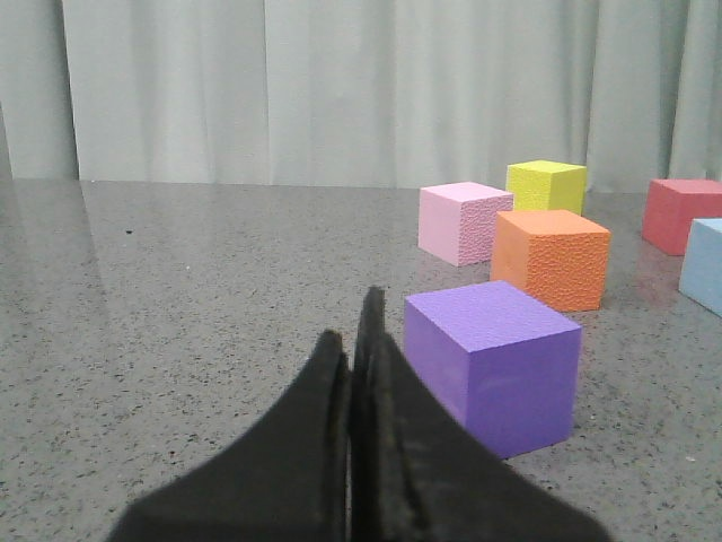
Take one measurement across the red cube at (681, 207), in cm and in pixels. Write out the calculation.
Physical span ≈ 7.3 cm
Opposite edges: (681, 180), (681, 254)
Span in the image = 254 − 180 = 74 px
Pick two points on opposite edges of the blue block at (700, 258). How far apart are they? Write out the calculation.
Physical span ≈ 6.2 cm
Opposite edges: (700, 219), (700, 303)
Span in the image = 303 − 219 = 84 px
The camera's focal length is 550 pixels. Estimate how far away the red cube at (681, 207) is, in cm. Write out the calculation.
Distance = focal length × physical span / span in the image = 550 × 7.3 / 74 = 54.3 cm
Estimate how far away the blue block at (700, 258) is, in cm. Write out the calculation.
Distance = focal length × physical span / span in the image = 550 × 6.2 / 84 = 40.6 cm
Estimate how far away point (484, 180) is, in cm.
78.4
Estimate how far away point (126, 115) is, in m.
0.801
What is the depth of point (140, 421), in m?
0.278
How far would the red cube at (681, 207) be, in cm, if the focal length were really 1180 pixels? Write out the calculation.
Distance = focal length × physical span / span in the image = 1180 × 7.3 / 74 = 116.4 cm
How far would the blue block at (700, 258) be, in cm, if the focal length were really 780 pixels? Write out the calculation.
Distance = focal length × physical span / span in the image = 780 × 6.2 / 84 = 57.6 cm
